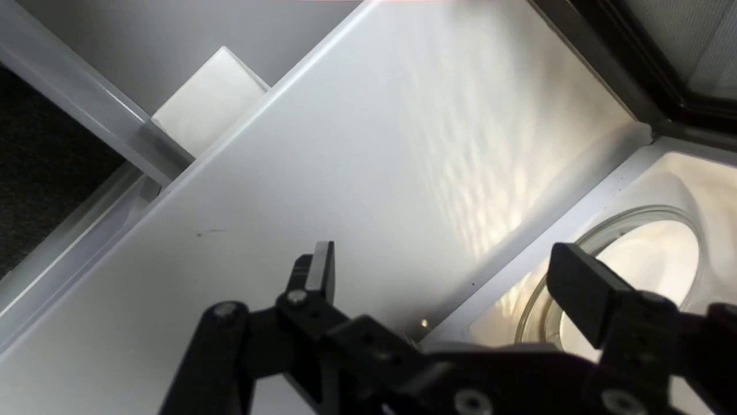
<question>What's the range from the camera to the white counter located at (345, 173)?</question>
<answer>About 35 centimetres.</answer>
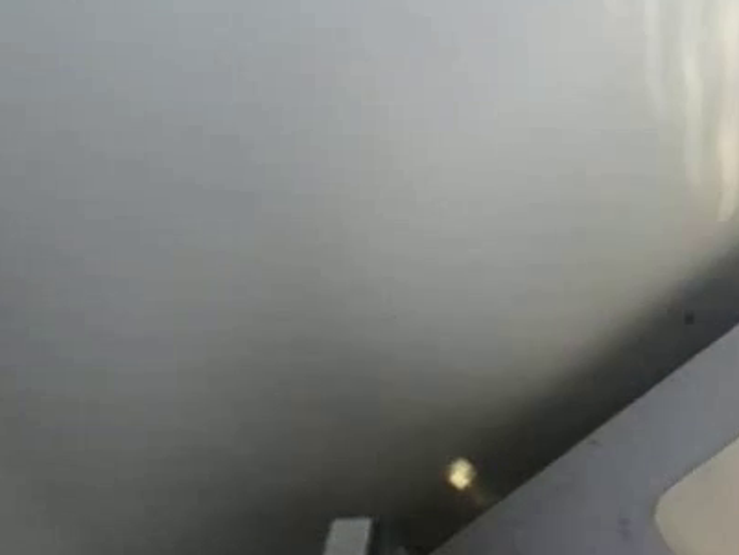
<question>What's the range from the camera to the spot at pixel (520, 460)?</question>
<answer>About 33 centimetres.</answer>
